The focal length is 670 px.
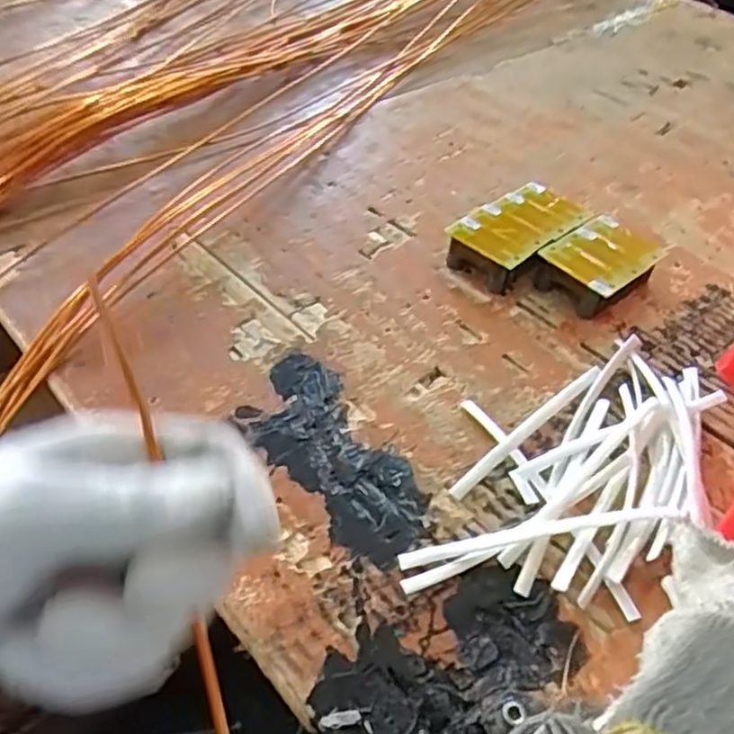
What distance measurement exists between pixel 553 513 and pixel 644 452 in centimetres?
8.9

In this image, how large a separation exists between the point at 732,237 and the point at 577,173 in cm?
17.4

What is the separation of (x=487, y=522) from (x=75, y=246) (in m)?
0.41

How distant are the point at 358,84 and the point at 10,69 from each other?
411mm

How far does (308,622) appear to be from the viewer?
0.37 m

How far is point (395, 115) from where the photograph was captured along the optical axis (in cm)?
80.2

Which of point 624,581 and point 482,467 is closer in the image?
point 624,581

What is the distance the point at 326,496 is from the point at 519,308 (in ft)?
0.82

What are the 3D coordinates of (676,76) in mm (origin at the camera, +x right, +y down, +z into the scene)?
(446, -419, 970)

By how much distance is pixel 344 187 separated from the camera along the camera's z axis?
0.69 meters

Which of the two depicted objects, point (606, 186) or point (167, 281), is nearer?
point (167, 281)

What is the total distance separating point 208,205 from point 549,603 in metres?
0.42

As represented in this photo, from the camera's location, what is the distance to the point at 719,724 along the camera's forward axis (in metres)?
0.24

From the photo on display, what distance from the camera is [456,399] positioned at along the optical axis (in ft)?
1.61

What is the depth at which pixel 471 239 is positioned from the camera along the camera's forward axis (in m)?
0.58

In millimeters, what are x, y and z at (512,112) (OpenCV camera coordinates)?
(178, -311, 824)

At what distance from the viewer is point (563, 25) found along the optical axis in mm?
1069

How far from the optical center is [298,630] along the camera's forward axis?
365 millimetres

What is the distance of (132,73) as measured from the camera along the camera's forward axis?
2.653ft

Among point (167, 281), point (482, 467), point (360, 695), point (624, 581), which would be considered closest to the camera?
point (360, 695)

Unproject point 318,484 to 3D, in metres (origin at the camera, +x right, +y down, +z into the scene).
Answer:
(-0.031, 0.075, 0.429)

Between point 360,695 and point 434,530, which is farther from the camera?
point 434,530

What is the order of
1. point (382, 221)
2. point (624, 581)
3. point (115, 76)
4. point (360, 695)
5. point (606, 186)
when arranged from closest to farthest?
point (360, 695)
point (624, 581)
point (382, 221)
point (606, 186)
point (115, 76)
